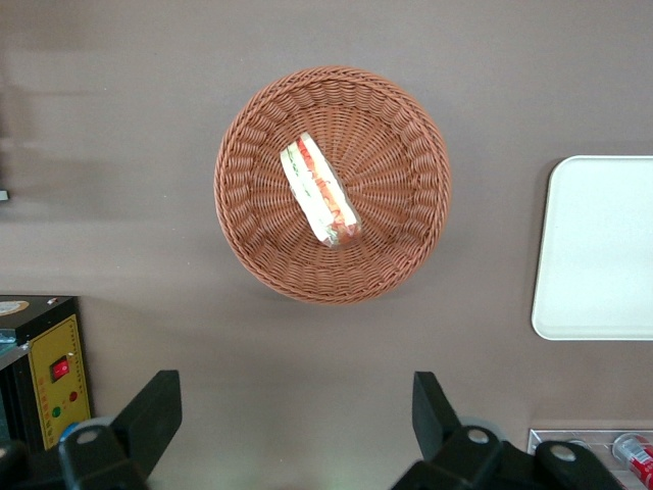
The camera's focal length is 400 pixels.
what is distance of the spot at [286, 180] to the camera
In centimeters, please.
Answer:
52.2 centimeters
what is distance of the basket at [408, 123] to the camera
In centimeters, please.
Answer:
48.2 centimeters
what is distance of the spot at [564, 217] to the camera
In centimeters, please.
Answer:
54.6 centimeters
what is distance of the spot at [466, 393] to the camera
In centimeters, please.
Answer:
61.3 centimeters
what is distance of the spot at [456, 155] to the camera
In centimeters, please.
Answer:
53.0 centimeters
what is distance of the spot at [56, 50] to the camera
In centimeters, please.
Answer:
50.7 centimeters
